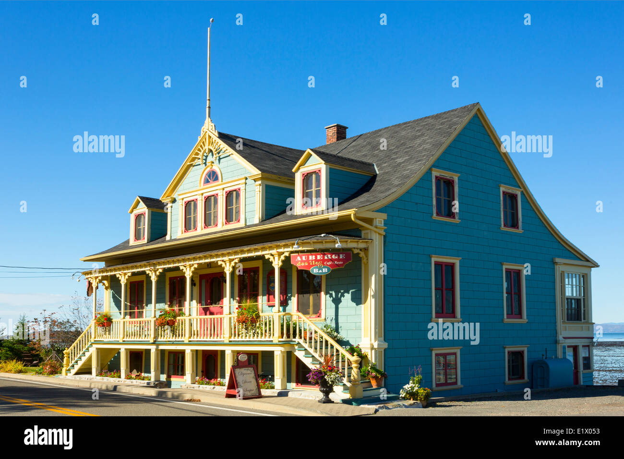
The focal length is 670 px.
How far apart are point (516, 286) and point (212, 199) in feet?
40.4

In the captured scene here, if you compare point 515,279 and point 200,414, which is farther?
point 515,279

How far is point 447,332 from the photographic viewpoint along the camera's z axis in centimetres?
2198

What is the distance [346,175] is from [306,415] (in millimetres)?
9010

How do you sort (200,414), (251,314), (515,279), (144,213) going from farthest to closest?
(144,213), (515,279), (251,314), (200,414)

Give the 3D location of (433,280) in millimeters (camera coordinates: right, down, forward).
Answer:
(3951, 1660, 21688)

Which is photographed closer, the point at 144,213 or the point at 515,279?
the point at 515,279

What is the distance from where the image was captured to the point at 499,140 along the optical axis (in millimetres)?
25297

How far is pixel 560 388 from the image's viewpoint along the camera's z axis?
993 inches

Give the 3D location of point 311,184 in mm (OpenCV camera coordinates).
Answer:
(-8, -1506, 22406)

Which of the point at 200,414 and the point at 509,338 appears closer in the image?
the point at 200,414

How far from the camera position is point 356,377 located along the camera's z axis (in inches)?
712

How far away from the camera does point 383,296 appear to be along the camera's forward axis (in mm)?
19875

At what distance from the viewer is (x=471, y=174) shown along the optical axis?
78.6 ft

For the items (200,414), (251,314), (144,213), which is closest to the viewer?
(200,414)

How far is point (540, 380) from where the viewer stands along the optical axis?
25.1 meters

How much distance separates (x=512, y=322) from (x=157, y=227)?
15964 millimetres

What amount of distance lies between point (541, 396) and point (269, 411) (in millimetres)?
10798

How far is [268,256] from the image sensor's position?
68.1 feet

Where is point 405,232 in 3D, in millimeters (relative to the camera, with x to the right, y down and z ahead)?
(2944, 98, 21062)

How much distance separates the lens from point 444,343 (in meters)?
21.9

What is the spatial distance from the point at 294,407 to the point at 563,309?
49.2 ft
